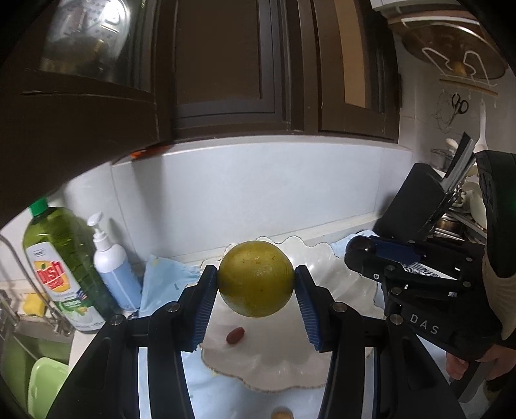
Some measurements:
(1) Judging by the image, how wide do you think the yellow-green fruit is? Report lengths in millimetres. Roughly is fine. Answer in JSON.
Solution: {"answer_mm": 44}
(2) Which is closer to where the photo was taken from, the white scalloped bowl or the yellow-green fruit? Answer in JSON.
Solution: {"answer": "yellow-green fruit"}
